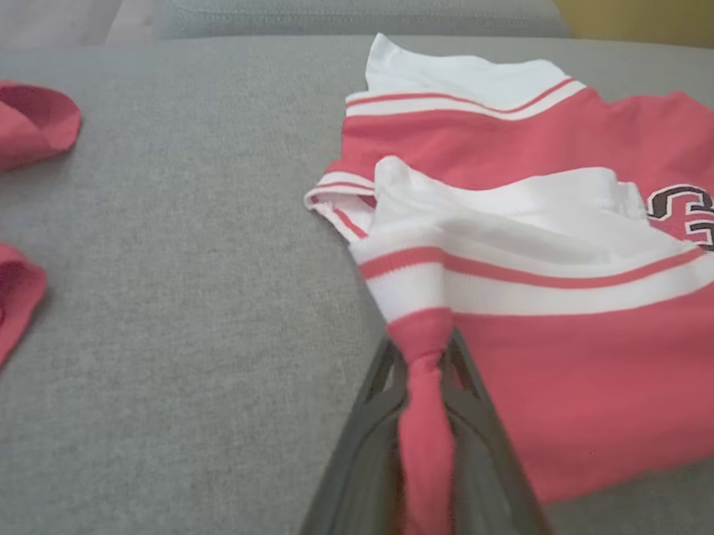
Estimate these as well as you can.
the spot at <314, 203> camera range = 20.7 centimeters
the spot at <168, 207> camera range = 20.6 centimeters
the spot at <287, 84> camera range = 29.1 centimeters
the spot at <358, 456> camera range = 6.7 centimeters
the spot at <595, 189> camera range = 18.7 centimeters
